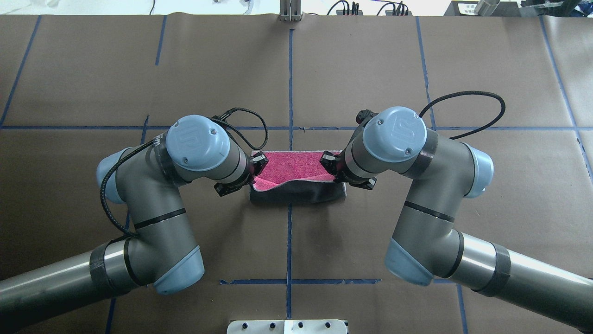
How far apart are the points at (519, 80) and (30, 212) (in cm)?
137.3
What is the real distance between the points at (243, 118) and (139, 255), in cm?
52.3
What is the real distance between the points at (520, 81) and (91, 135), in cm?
123.3
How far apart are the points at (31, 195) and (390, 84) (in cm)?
100.5
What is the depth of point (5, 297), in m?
0.436
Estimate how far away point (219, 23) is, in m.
1.022
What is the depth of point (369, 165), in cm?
51.0
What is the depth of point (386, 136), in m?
0.431
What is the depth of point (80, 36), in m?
0.997
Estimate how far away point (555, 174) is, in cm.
85.6
